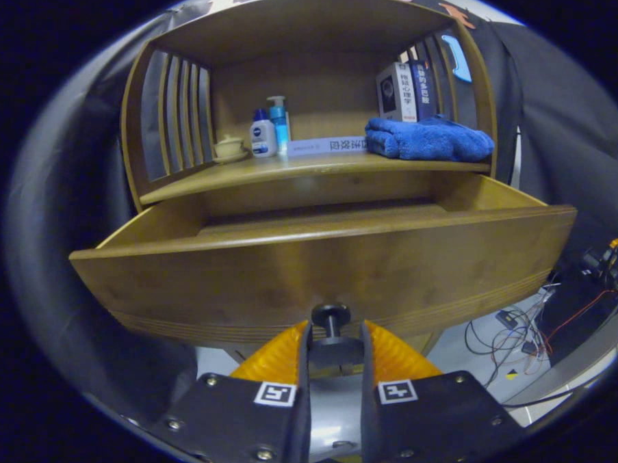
quick check: the spot at pixel (396, 265) or the spot at pixel (473, 312) closer to cam? Answer in a sentence.
Answer: Between the spot at pixel (396, 265) and the spot at pixel (473, 312), the one closer to the camera is the spot at pixel (396, 265).
Depth estimate for the spot at pixel (241, 199), please. Answer in a sentence.
Answer: The spot at pixel (241, 199) is at a depth of 45.1 cm.
Is the gap between the camera and the spot at pixel (228, 146) smaller than 30 cm?
Answer: No
Does the spot at pixel (513, 308) appear deeper in the image than the spot at pixel (486, 284)?
Answer: Yes
Guess how far the spot at pixel (254, 369) is from the lens. Answer in a sentence.
Answer: The spot at pixel (254, 369) has a depth from the camera of 8.1 cm.
